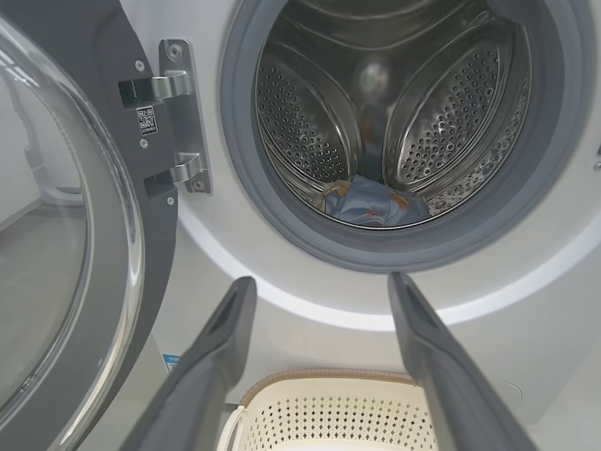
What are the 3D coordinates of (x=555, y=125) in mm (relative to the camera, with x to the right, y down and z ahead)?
(233, -92, 297)

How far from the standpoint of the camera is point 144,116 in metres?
0.27

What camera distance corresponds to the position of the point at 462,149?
0.64m

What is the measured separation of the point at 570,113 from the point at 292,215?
0.28 metres

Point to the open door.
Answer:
(45, 208)

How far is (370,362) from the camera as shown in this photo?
1.483 ft

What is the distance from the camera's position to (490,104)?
0.60m

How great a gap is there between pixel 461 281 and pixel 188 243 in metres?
0.32

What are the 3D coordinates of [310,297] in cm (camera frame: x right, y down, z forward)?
(1.4, 9.0, 42.2)

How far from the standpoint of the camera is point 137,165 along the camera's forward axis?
0.28 m

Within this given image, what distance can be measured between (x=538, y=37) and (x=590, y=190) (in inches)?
6.30

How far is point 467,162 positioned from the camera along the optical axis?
2.101ft

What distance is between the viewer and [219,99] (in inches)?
12.79

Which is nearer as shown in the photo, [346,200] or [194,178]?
[194,178]

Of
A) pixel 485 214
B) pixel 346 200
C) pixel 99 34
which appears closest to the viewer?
pixel 99 34

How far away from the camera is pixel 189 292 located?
16.43 inches

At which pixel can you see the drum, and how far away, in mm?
(449, 117), 621 mm

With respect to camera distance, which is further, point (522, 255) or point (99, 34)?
point (522, 255)

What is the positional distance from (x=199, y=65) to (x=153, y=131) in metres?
0.08
